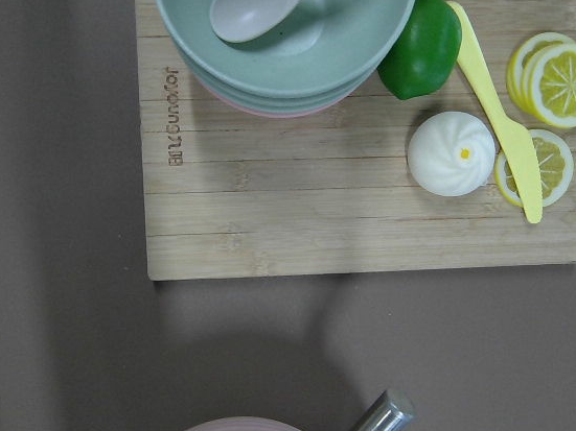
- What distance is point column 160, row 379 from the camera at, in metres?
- Around 0.375 m
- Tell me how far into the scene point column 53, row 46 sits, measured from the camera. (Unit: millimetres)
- Around 351 mm
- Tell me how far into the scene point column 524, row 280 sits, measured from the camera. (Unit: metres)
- Around 0.386 m
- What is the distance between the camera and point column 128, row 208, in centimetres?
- Around 36.3 cm
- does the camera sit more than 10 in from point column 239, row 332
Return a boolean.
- True
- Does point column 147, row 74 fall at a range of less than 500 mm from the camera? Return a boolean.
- True
